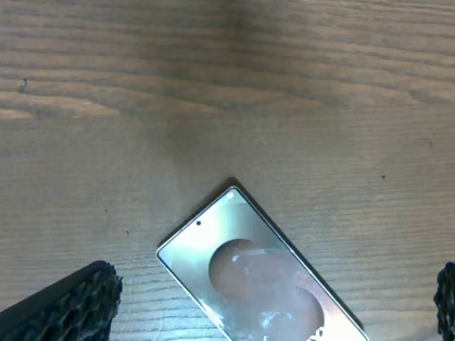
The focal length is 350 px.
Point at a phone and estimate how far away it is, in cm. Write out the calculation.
Position in the image: (230, 257)
Endpoints: (222, 330), (303, 260)
Span in the image = √((303 - 222)² + (330 - 260)²) = 107 px
Real span ≈ 7.9 cm
Distance = focal length · real span / span in the image = 350 · 7.9 / 107 = 25.8 cm
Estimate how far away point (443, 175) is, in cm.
30.4
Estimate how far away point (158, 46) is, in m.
0.274
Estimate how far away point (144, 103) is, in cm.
26.8
